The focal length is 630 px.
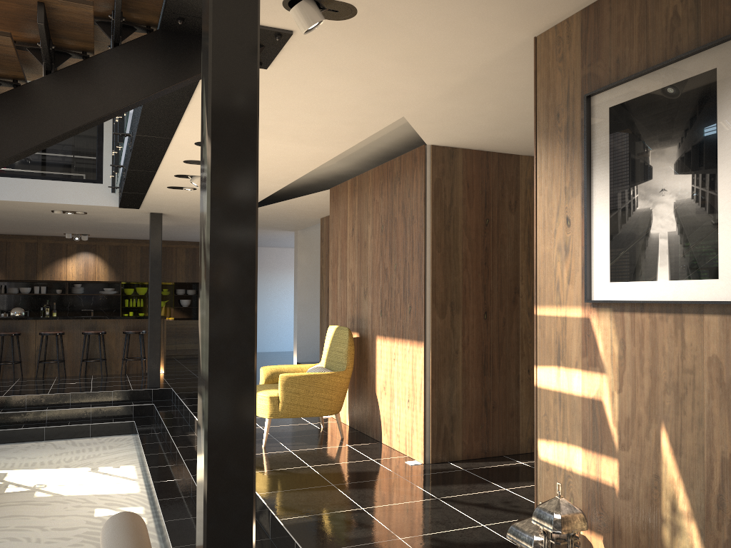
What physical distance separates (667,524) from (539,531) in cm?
53

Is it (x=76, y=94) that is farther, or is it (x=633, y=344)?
(x=76, y=94)

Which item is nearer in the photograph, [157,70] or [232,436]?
[232,436]

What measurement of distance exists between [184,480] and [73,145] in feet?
92.0

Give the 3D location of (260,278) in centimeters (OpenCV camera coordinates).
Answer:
(-268, -10, 1625)

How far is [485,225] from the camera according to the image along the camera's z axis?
5.56 meters

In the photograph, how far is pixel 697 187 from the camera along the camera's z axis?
88.8 inches

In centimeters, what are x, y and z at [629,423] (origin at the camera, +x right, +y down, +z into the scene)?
(107, 57, 256)

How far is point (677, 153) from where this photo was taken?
234 centimetres

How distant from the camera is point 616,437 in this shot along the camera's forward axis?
8.61ft

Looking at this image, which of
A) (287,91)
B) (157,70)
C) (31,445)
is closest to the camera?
(157,70)

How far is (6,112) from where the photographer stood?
279cm

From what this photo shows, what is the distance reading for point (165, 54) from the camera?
3057mm

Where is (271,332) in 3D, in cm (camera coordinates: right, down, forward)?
(-242, 130, 1633)

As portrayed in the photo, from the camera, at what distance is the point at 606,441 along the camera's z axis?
2674mm

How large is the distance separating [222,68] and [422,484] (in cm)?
349

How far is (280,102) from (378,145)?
8.59 feet

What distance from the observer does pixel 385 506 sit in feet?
13.8

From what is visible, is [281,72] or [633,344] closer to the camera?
[633,344]

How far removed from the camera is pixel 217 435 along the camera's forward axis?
2173mm

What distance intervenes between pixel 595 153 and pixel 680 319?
810mm

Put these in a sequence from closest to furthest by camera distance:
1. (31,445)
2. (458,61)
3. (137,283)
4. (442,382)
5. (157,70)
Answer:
(157,70) → (458,61) → (442,382) → (31,445) → (137,283)

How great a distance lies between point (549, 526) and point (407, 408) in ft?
10.2
